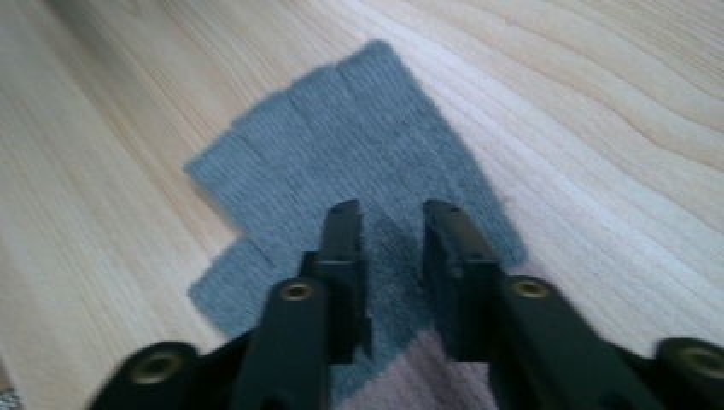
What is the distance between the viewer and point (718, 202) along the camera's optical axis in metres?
0.12

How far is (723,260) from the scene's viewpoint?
0.12 meters

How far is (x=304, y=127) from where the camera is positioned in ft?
0.46

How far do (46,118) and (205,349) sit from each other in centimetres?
13.2

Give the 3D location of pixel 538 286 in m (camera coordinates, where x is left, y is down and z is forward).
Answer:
(-0.033, 0.015, 0.069)

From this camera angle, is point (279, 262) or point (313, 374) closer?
point (313, 374)

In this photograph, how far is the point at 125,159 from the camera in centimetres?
15.5

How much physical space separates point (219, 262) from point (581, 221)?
126mm

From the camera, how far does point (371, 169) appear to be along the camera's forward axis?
5.18 inches

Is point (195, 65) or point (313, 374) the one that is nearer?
point (313, 374)

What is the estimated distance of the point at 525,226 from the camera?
12.7 cm

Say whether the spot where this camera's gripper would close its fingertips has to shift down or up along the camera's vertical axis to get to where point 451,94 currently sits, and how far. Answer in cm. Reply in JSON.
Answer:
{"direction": "up", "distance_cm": 4.9}

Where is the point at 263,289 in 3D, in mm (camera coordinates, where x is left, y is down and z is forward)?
(30, 26, 113)

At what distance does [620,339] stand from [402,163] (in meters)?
0.09

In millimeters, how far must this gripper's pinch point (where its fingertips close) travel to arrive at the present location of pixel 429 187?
19

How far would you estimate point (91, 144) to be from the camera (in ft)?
0.52

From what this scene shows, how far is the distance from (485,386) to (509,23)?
0.14 metres

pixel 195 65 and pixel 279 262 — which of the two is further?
pixel 195 65

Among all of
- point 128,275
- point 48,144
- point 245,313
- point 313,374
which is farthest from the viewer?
point 48,144

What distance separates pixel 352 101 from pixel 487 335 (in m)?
0.10

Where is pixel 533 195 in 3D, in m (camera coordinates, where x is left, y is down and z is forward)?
(-0.060, -0.003, 0.129)

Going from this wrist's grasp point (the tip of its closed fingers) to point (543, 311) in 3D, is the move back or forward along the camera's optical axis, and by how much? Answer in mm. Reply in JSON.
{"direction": "back", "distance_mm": 51}

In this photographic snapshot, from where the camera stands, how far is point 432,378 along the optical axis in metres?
0.12

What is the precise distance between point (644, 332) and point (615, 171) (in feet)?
0.17

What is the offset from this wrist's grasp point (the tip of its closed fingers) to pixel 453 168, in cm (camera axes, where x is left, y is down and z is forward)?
(-2.2, -1.9, 1.3)

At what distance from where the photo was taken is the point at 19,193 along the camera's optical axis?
0.16 metres

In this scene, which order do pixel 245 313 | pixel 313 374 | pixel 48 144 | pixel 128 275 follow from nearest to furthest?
pixel 313 374, pixel 245 313, pixel 128 275, pixel 48 144
